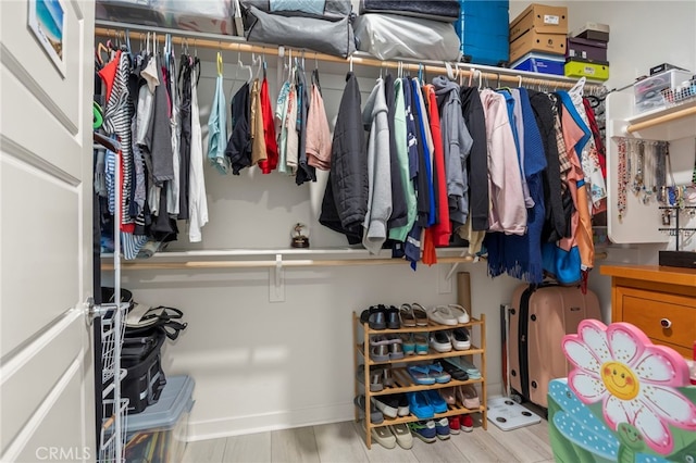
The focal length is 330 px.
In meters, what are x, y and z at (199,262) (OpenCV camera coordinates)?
(-0.67, 0.14, 1.48)

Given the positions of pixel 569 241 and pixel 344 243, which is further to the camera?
pixel 344 243

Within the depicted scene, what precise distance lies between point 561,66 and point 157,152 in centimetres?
208

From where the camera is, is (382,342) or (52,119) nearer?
(52,119)

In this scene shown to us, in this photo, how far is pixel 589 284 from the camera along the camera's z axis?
2.01m

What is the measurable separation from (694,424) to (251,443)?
171 centimetres

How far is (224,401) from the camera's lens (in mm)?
1705

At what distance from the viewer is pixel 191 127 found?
1.33 meters

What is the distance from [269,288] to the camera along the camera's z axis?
176cm

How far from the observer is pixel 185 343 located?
167 centimetres

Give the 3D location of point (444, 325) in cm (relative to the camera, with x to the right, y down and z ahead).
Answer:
(50, 49, 171)

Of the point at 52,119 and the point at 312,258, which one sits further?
the point at 312,258

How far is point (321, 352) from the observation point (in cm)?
183

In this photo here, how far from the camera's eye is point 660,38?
5.38 feet

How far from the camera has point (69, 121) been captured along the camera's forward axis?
666mm

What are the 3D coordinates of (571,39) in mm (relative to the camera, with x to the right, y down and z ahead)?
(1230, -1057, 1817)

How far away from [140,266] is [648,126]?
2.31m

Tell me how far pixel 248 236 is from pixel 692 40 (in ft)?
7.48

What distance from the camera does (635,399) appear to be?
0.48m

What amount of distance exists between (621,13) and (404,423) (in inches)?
98.4

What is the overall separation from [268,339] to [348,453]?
670 millimetres
